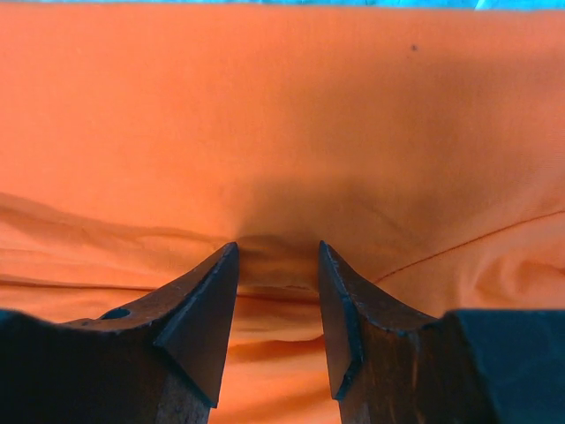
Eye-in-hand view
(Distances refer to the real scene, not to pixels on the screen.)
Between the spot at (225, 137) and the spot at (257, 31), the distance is 1.6 inches.
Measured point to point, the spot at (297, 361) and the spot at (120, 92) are 5.6 inches apart.
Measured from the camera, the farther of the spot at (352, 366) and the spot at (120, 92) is the spot at (120, 92).
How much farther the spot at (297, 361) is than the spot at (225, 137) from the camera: 1.2 inches.
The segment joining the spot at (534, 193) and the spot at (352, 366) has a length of 4.6 inches.
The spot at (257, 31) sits 4.9 inches from the camera.
